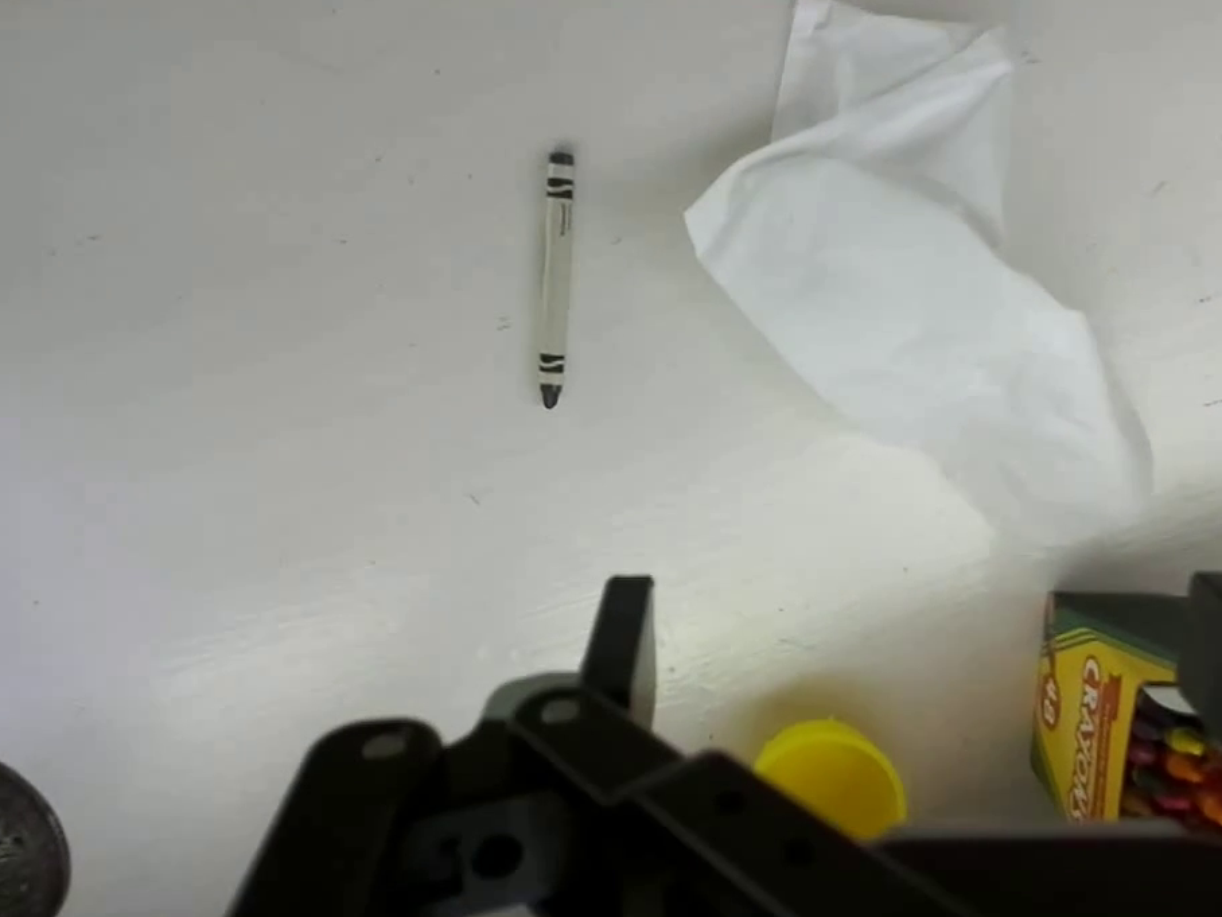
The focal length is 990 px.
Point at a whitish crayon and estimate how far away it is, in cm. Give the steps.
Pixel: (555, 275)
Edges: (547, 408), (562, 145)
Size in pixels = sqrt((562 - 547)^2 + (408 - 145)^2) = 263 px
Actual size ≈ 9.3 cm
Distance = focal length * actual size / size in pixels = 990 * 9.3 / 263 = 35.0 cm
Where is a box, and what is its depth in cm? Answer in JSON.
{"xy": [1080, 726], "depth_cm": 34.1}
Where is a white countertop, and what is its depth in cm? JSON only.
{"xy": [272, 552], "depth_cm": 37.7}
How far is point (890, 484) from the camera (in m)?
0.373
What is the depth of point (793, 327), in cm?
33.5
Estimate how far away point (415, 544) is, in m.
0.376
